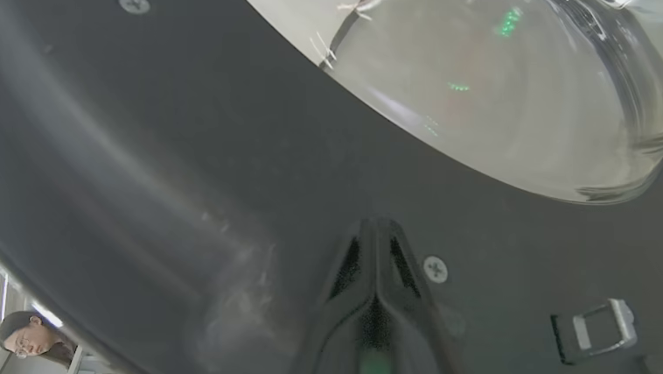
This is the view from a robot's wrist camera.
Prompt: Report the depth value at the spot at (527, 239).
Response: The camera is separated from the spot at (527, 239) by 140 millimetres.

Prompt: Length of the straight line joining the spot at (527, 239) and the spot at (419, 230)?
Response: The estimated distance from the spot at (419, 230) to the spot at (527, 239) is 42 millimetres.

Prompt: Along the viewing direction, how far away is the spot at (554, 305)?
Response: The spot at (554, 305) has a depth from the camera of 132 millimetres.

